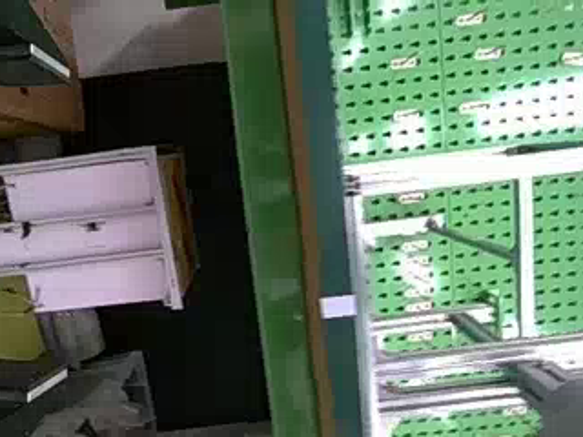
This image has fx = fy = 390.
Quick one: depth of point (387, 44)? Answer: Approximately 1180 mm.
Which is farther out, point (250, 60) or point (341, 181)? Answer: Point (250, 60) sits farther back.
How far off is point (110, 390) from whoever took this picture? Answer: 1010 mm from the camera.
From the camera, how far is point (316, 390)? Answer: About 499 mm from the camera.
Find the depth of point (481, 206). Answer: 1271 mm from the camera.
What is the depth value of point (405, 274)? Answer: About 1276 mm from the camera.
